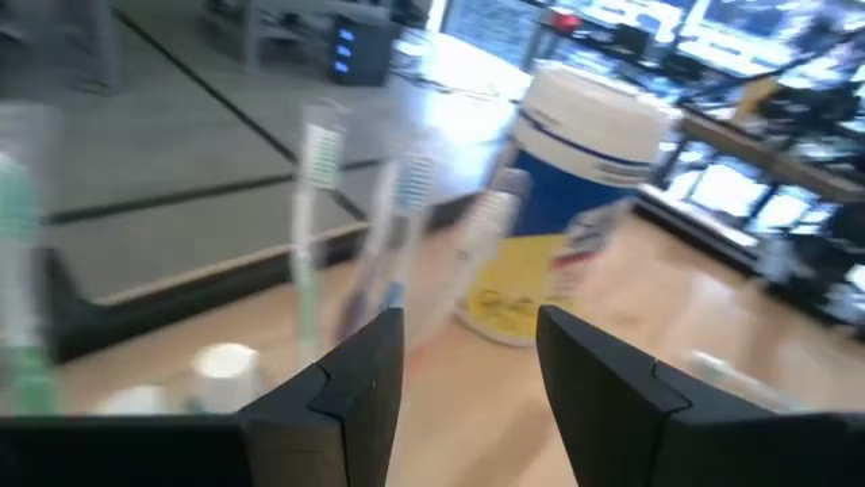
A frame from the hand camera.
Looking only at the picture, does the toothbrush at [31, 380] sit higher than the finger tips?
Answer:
No.
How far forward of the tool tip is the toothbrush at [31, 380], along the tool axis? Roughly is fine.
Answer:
1 in from the fingertips.
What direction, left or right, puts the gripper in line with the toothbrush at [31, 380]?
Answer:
Going by the photo, left.
